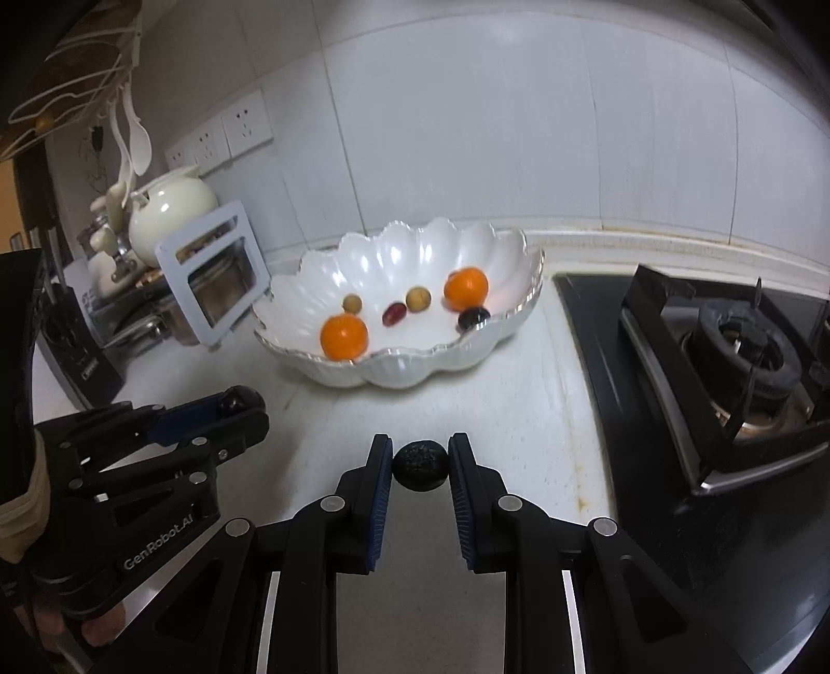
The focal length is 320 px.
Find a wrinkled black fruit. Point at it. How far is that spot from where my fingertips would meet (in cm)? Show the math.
Where the fingertips would meet: at (422, 444), depth ≈ 12.9 cm
Wrinkled black fruit: at (420, 465), depth ≈ 11.6 cm
Forward = object depth − fingertip depth = 11.6 − 12.9 = -1.3 cm
Right of the fingertips ≈ -0.1 cm
Down from the fingertips ≈ 0.5 cm
Total distance = √(forward² + right² + down²) = √((-1.3)² + (-0.1)² + 0.5²) = 1.4 cm
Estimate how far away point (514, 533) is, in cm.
6.7
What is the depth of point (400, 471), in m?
0.118
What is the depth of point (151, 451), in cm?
17.1
